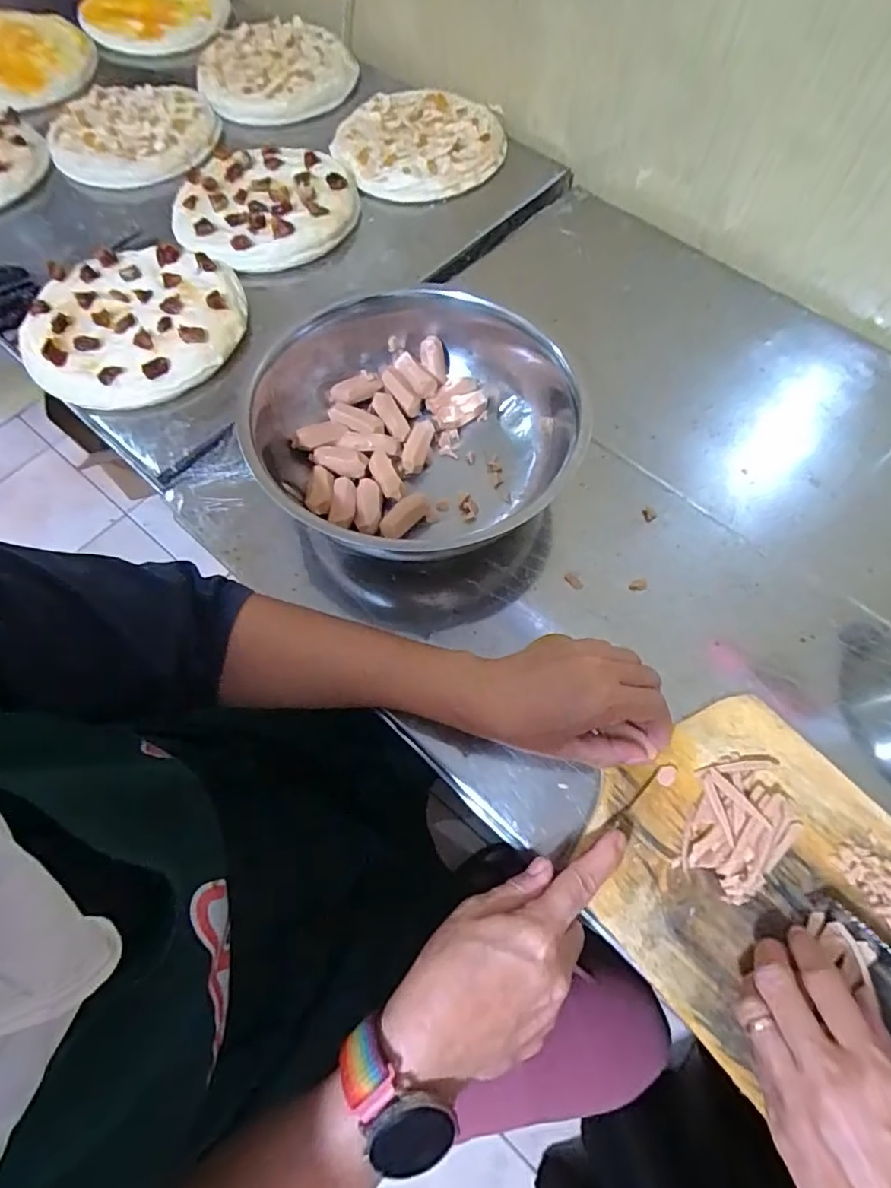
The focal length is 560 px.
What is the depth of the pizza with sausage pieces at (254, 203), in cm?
60.7
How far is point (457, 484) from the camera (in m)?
0.423
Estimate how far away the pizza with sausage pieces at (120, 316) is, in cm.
53.3
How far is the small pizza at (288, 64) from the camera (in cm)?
73.9
